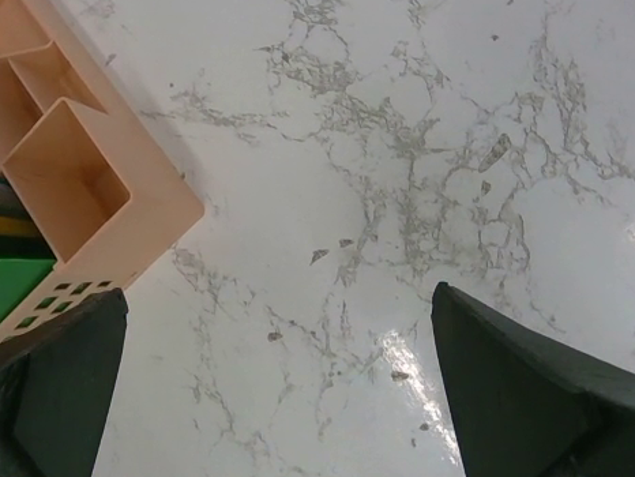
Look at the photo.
So how far away from us is the spot at (450, 98) in this picture? Tell me briefly.
Approximately 33.7 cm.
Find the distance between the spot at (342, 53) and the camera. Tell me briefly.
35.7 cm, roughly.
Distance of the spot at (354, 270) from the lens? Tell me briefly.
34.8 cm or so.
Please give distance of the spot at (6, 414) from the spot at (450, 98). Tell me briefly.
Around 31.0 cm, point to point.
Work out how far the spot at (495, 259) is from the camera's viewpoint. Tell me briefly.
32.6 cm.
How far is the spot at (440, 429) from where the picture was taken? Tell me briefly.
Estimated at 33.0 cm.
Which one's further back, the spot at (6, 414) or the spot at (303, 18)? Tell me briefly.
It's the spot at (303, 18).
